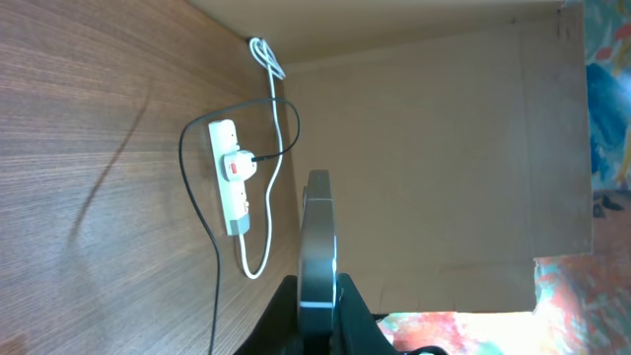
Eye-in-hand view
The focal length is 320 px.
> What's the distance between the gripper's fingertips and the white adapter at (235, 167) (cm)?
44.9 cm
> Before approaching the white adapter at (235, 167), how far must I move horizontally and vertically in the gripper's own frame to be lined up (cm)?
left by 13.2 cm and down by 14.1 cm
